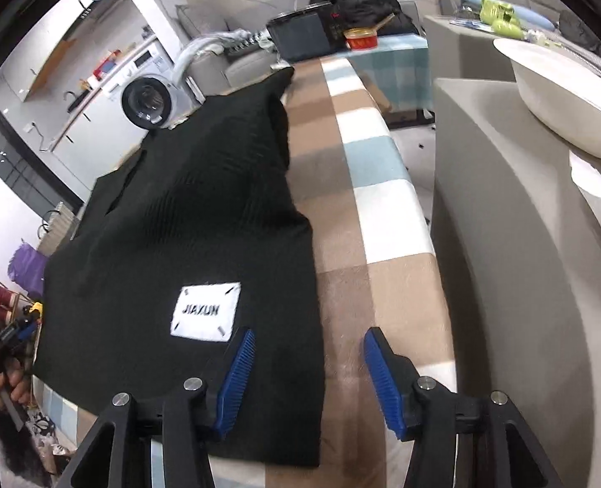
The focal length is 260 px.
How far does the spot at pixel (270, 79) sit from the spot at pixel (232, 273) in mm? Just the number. 361
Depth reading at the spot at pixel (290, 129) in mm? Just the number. 277
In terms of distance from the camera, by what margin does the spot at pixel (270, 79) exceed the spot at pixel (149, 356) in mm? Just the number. 212
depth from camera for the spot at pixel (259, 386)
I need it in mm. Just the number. 121
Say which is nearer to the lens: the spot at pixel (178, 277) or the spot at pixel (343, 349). spot at pixel (343, 349)
